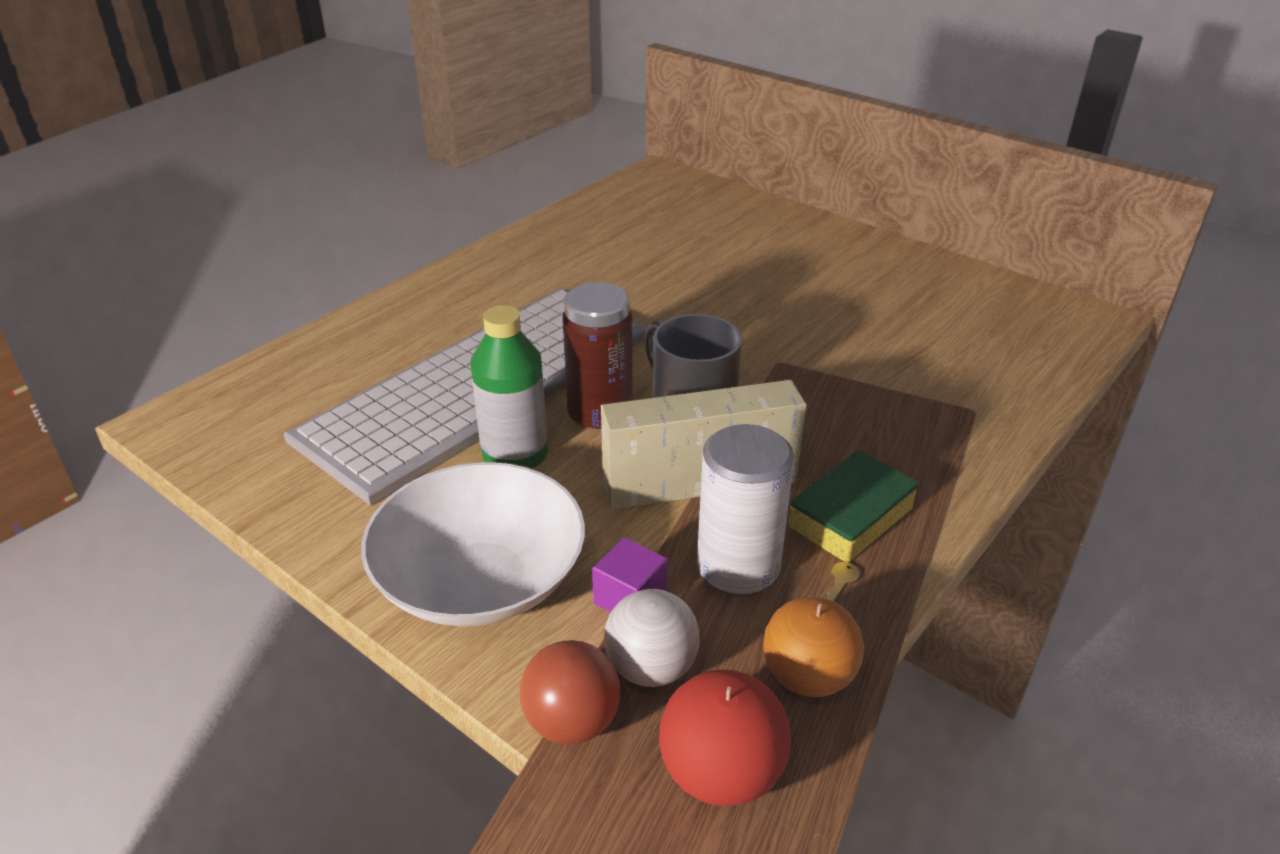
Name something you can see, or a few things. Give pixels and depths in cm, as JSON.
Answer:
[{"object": "jar", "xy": [597, 350], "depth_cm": 87.7}, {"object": "ball", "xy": [569, 692], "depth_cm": 62.6}]

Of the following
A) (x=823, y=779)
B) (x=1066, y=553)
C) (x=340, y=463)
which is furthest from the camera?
(x=1066, y=553)

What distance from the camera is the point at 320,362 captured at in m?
1.02

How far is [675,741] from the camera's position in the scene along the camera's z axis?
23.66 inches

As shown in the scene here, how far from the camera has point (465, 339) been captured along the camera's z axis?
3.394 feet

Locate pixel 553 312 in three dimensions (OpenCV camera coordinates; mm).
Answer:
(-93, -123, 1071)

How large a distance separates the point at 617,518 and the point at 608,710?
22.8 cm

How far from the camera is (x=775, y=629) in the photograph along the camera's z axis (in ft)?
2.22

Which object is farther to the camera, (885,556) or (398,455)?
(398,455)

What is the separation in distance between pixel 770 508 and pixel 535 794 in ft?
0.82

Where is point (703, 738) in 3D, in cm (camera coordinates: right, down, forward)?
(3.8, 18.5, 59.0)

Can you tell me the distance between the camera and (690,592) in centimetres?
77.3

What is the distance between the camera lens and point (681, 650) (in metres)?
0.67

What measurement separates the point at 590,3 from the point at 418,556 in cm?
316.4

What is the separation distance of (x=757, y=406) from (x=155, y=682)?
1236 mm

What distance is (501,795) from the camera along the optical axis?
1.43 meters

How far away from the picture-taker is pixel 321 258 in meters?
2.70

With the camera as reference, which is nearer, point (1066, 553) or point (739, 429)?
point (739, 429)
